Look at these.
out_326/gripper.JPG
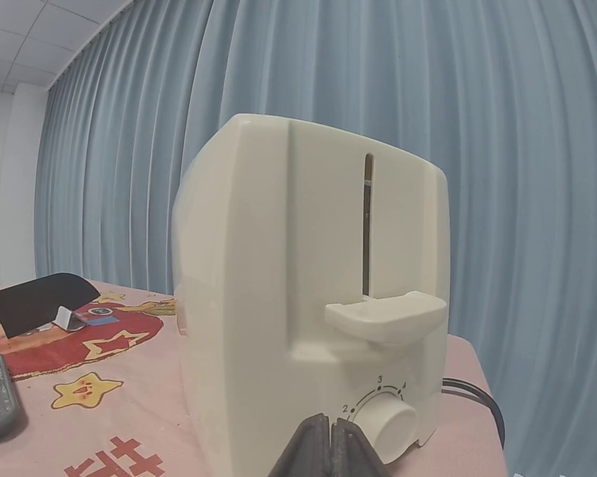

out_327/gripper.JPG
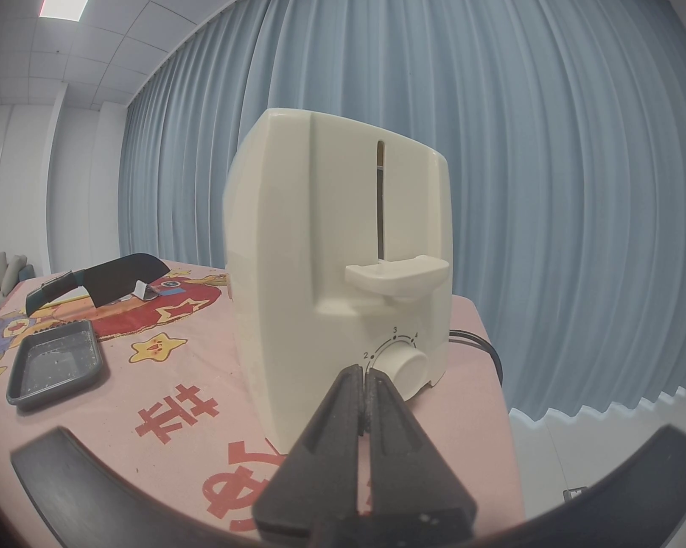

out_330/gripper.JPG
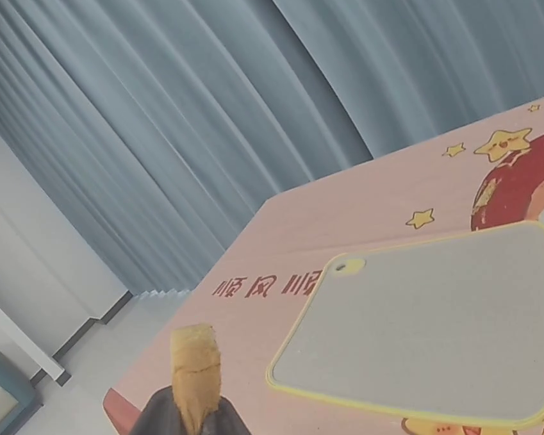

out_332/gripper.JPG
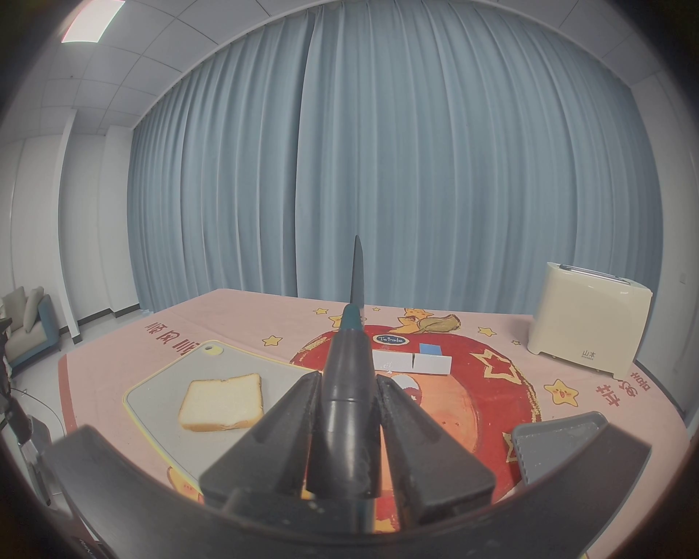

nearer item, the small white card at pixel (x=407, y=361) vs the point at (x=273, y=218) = small white card at pixel (x=407, y=361)
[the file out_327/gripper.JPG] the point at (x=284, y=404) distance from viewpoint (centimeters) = 8.7
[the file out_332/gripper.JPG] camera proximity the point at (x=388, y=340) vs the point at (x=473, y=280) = point at (x=388, y=340)
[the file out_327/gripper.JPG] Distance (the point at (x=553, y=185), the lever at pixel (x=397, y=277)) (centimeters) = 92.0
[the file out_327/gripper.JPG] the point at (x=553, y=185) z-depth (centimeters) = 54.2
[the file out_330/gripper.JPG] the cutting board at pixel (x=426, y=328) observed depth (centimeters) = 27.5
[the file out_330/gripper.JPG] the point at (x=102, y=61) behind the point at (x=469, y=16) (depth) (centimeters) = 66.7
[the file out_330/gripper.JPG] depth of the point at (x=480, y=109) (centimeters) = 92.6
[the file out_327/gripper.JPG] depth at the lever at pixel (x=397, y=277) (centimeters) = 8.0
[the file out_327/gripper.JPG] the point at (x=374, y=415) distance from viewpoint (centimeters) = 6.4
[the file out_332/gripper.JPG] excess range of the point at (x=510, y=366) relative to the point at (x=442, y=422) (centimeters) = 6.7
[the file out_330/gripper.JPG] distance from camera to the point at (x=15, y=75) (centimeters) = 186.8
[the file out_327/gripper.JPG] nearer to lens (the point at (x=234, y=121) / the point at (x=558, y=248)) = point at (x=558, y=248)
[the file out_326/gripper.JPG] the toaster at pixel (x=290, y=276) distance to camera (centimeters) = 8.8
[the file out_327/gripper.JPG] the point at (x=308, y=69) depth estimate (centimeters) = 81.0
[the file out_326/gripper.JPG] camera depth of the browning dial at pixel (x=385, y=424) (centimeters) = 8.5
